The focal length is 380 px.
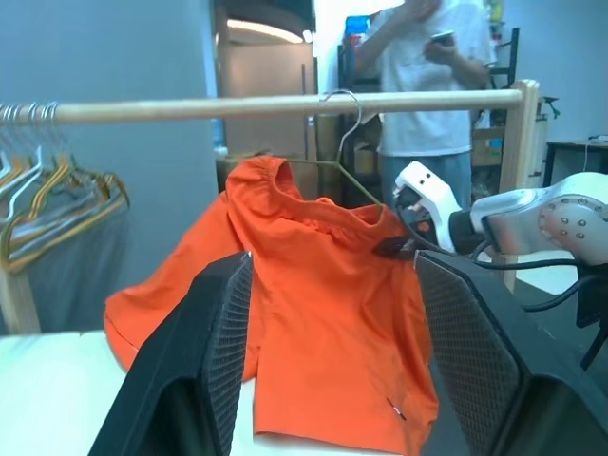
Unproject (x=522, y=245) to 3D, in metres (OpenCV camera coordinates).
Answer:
(0.202, 0.014, 0.343)

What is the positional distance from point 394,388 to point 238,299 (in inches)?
14.46

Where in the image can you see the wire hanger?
(338, 162)

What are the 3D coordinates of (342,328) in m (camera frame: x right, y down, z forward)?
(0.047, 0.121, 0.461)

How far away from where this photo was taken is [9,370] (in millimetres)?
473

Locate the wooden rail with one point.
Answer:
(284, 107)

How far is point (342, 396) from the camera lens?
1.256ft

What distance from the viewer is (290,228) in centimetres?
48.6

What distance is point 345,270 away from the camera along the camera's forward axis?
0.479 meters

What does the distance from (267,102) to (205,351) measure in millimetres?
458

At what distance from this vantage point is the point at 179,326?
0.069 meters

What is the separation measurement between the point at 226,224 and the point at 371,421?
29.3 cm

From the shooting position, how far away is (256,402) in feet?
1.210

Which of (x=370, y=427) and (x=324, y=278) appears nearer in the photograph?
(x=370, y=427)

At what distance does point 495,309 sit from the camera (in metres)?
0.069

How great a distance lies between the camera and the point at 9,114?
47.0 cm

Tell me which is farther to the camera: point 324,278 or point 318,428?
point 324,278

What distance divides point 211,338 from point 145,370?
0.012 meters
